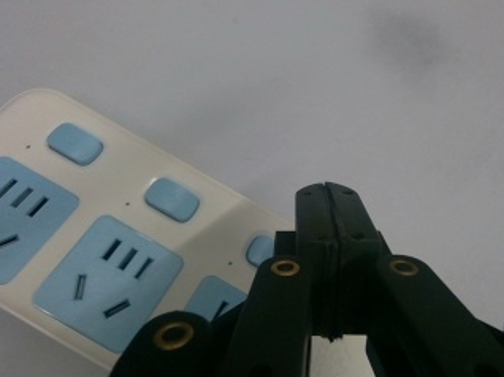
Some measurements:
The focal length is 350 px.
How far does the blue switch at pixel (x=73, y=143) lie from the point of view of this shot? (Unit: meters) About 0.125 m.
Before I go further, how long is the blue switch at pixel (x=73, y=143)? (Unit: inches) I'd guess 0.7 in.
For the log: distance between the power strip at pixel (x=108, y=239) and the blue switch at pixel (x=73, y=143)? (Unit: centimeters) Around 4.0 cm, point to point.
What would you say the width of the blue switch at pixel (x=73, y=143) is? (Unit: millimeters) The blue switch at pixel (x=73, y=143): about 12 mm.
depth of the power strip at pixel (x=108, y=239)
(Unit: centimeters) The depth is 11.6 cm.
